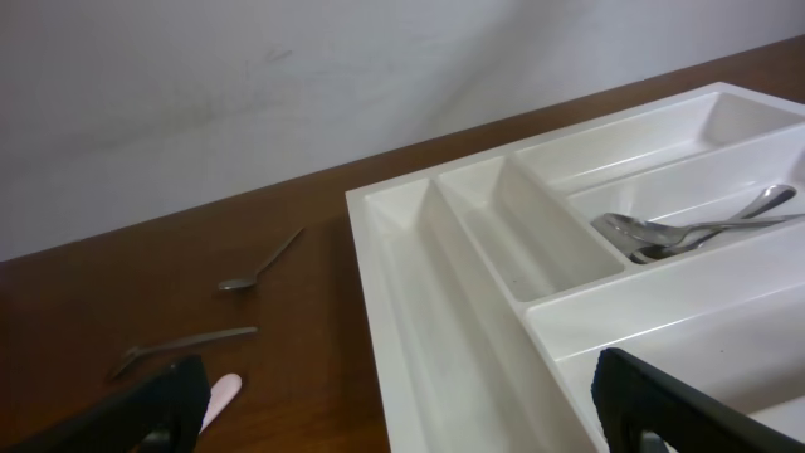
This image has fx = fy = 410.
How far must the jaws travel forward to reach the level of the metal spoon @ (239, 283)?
11.0in.
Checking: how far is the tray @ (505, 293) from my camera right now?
10.4in.
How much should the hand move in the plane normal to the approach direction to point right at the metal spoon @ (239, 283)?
Left 6.7in / down 6.4in.
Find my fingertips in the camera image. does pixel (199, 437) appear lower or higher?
Lower.
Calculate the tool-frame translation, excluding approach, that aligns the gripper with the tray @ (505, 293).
Right 2.6in / down 3.2in.
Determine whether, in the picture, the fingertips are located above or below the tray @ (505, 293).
Below.
